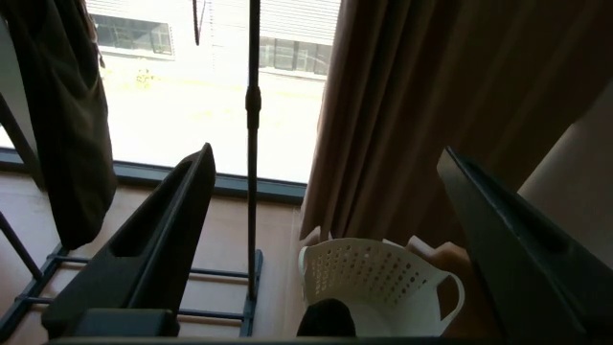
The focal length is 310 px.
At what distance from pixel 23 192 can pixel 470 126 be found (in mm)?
1817

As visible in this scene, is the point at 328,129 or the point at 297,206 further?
the point at 297,206

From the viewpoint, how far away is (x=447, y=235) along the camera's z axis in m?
1.454

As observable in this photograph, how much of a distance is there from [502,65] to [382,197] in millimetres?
638

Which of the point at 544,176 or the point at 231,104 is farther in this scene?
the point at 231,104

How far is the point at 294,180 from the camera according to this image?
154.9cm

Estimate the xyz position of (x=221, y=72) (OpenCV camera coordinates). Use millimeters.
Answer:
(-345, -421, 1275)

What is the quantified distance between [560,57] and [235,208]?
1301 millimetres

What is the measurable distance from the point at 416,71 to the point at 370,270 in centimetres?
71.5

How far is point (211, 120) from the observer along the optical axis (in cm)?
142.0

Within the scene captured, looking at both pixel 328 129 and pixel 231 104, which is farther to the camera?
pixel 231 104

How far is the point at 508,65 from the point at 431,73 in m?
0.262

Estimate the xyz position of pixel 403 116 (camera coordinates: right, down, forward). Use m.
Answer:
(0.339, -0.198, 1.060)

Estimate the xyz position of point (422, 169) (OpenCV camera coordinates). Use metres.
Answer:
(0.474, -0.020, 1.243)

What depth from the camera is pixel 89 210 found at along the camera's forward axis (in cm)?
57.2

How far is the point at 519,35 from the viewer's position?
94.9 cm

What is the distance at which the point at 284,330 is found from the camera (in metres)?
1.066

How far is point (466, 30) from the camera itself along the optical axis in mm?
907

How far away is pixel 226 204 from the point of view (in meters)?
1.400

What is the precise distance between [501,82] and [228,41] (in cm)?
99.5

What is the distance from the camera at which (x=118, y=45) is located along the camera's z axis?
120.1 cm
